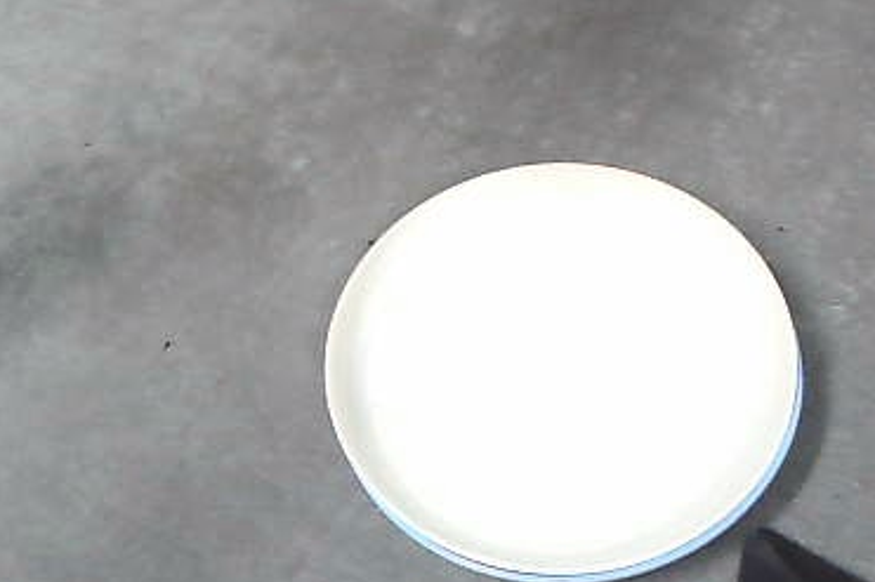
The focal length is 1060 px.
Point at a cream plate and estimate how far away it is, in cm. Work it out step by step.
Location: (562, 371)
Opposite edges: (324, 374), (803, 374)
Size in the image = 803 - 324 = 479 px
Physical size ≈ 20.8 cm
Distance from the camera = focal length × physical size / size in the image = 1060 × 20.8 / 479 = 46.0 cm
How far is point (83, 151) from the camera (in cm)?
66.0
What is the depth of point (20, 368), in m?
0.573
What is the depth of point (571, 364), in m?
0.489
